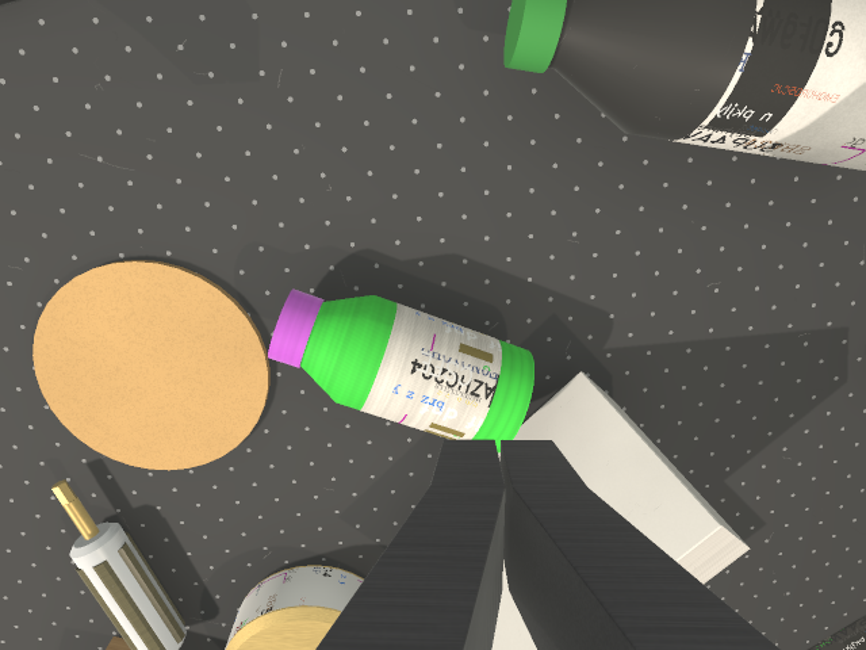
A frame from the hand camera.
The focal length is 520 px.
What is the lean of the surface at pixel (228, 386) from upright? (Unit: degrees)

90°

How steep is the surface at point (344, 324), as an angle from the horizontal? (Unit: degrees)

50°

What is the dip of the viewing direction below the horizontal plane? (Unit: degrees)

71°

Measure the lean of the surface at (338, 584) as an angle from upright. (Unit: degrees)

0°

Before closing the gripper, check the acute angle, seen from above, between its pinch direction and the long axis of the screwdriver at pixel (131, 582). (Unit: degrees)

72°

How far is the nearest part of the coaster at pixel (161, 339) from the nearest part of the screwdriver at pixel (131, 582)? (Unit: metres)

0.02 m

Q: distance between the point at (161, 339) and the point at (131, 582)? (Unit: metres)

0.13 m

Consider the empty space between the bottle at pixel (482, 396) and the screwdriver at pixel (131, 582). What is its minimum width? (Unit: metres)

0.12 m

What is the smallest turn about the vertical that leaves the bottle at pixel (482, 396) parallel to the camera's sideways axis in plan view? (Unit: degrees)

21°

